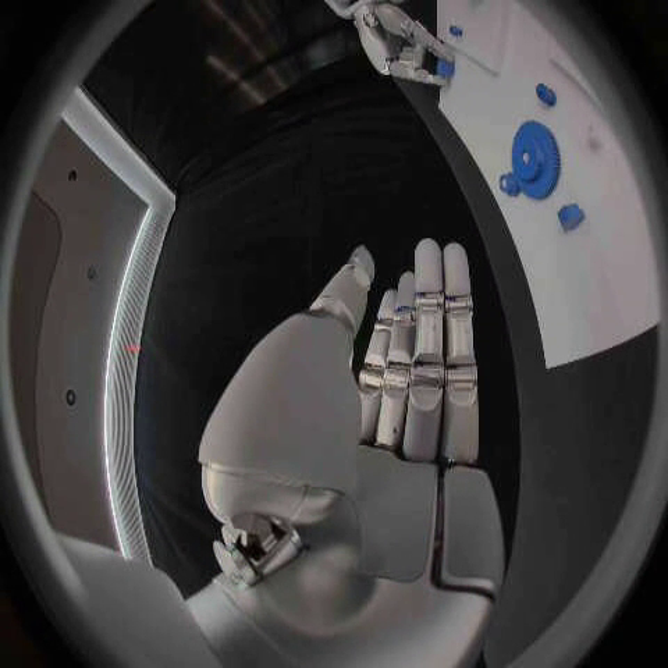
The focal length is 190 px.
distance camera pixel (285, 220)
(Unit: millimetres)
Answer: approximately 797 millimetres
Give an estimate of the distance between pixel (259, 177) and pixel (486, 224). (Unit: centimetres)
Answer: approximately 118.0 centimetres
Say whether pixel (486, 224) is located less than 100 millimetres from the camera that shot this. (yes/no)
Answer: no
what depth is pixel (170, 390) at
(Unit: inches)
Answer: approximately 29.3 inches
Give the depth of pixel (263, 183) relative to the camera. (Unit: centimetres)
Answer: approximately 91.0 centimetres
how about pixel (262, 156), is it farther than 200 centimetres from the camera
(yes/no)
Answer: no
